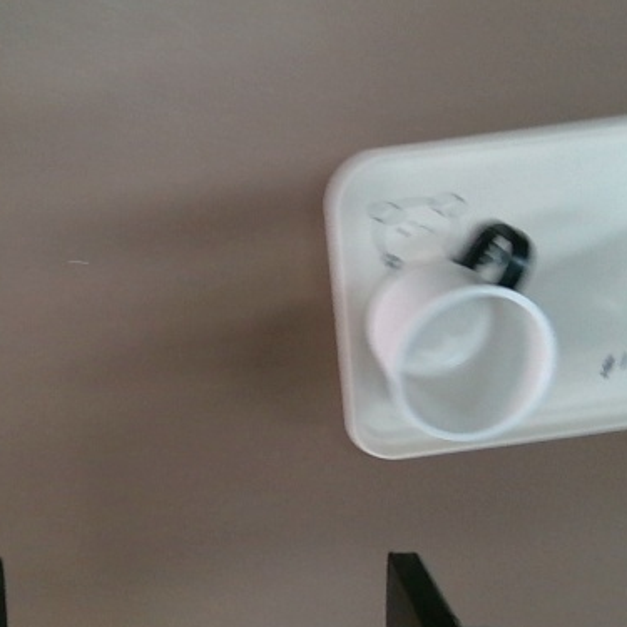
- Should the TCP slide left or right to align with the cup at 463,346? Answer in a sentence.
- Compared with the jaws, the cup at 463,346 is off to the right.
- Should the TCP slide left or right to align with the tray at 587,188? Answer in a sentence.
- Compared with the jaws, the tray at 587,188 is off to the right.
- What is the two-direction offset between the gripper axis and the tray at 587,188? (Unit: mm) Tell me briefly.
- Go 237 mm to the right and 129 mm up.
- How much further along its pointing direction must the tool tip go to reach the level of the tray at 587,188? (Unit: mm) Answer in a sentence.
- The along-axis distance from the fingertips to the tray at 587,188 works out to 270 mm.
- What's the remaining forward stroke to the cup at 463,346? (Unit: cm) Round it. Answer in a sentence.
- To be level with the cup at 463,346, the gripper must still advance 29 cm.
